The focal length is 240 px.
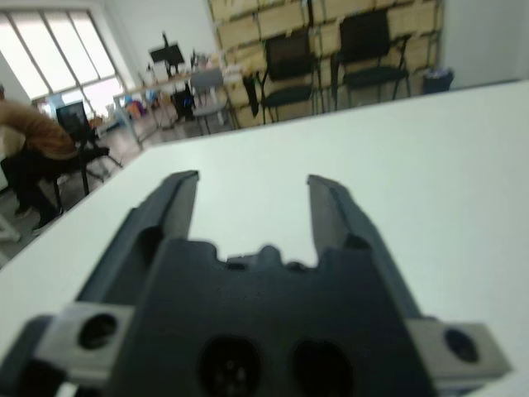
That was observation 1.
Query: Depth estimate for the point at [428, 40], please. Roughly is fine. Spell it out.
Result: two hundred twenty-one centimetres
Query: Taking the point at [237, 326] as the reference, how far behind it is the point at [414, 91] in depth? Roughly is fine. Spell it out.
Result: two hundred thirty-three centimetres
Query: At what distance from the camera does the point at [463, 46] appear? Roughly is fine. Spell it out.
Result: two hundred seven centimetres
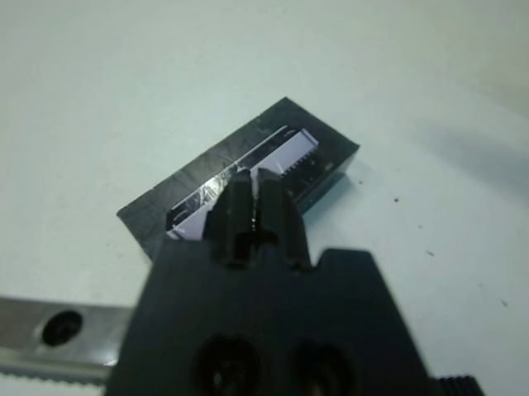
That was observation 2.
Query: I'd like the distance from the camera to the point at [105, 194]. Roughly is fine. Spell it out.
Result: fourteen centimetres
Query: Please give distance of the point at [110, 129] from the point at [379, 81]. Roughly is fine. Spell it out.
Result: twenty centimetres
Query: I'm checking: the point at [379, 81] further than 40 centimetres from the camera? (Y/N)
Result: N
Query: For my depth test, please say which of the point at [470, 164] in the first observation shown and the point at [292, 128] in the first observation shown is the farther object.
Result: the point at [292, 128] in the first observation shown
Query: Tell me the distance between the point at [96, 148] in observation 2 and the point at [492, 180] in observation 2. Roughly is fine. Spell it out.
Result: twenty-four centimetres
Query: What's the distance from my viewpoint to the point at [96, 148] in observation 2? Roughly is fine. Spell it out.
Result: seventeen centimetres
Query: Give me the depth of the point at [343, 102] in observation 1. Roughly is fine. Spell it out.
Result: two hundred forty centimetres
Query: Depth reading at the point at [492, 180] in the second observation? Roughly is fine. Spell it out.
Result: thirteen centimetres
